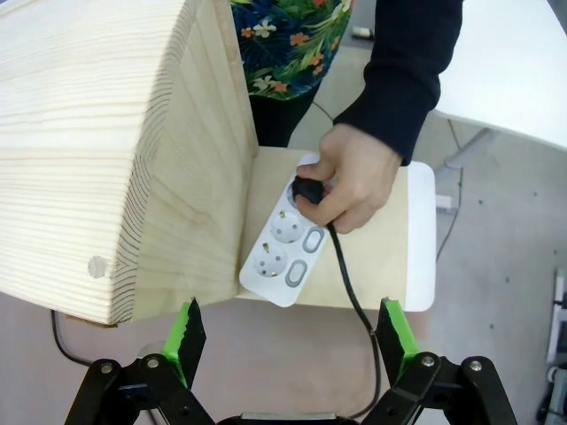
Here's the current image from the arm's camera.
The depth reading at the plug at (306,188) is 34.8 centimetres.
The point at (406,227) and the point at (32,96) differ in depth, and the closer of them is the point at (32,96).
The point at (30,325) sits 41.5 centimetres from the camera.
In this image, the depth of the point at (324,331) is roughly 41.6 centimetres.
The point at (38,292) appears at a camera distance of 9.7 centimetres.
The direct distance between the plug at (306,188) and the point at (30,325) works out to 52.3 centimetres.
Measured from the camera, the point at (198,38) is 14.8 centimetres away.
